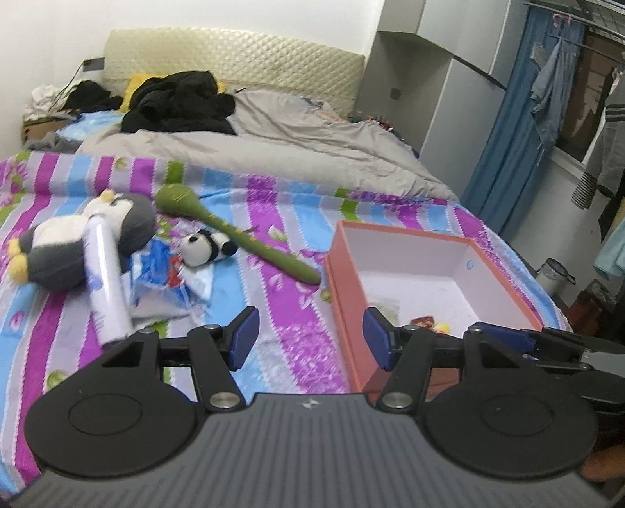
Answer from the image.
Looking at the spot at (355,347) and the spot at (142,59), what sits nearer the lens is the spot at (355,347).
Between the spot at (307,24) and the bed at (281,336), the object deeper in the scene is the spot at (307,24).
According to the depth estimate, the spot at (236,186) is 748 millimetres from the camera.
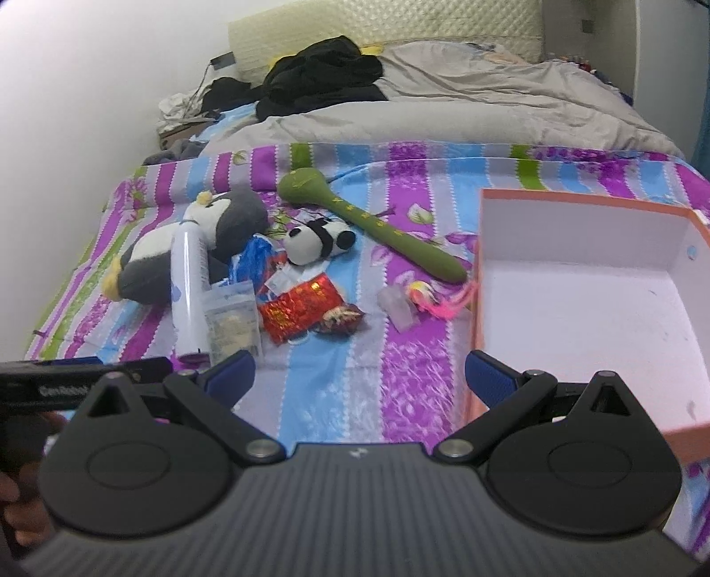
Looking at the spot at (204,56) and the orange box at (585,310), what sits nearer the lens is the orange box at (585,310).
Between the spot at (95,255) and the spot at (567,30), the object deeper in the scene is the spot at (567,30).
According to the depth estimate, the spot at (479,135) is 607 millimetres from the camera.
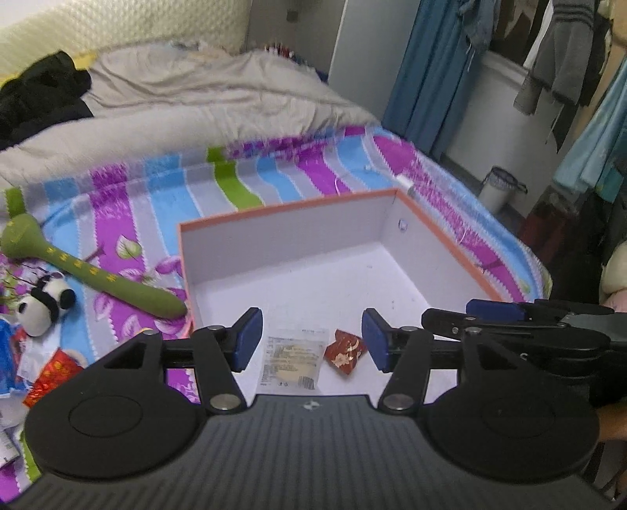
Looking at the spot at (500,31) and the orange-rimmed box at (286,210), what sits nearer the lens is the orange-rimmed box at (286,210).
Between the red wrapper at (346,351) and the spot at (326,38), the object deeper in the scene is the spot at (326,38).
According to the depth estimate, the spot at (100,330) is 307 millimetres from the camera.
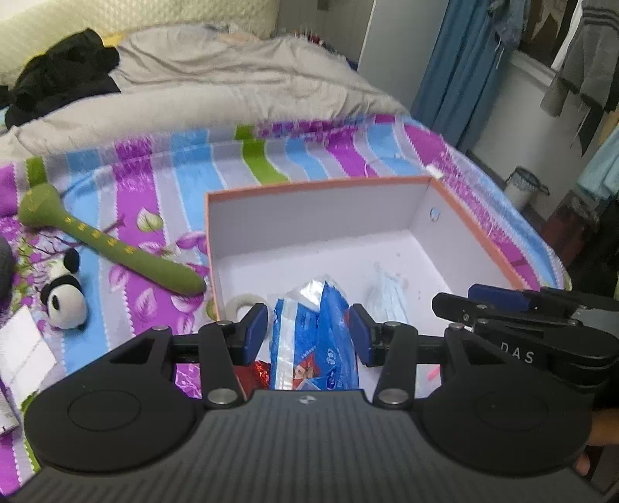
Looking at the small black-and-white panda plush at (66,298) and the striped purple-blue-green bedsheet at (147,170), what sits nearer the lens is the small black-and-white panda plush.
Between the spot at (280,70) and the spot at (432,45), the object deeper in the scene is the spot at (432,45).
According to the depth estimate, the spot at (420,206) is 449 millimetres from the camera.
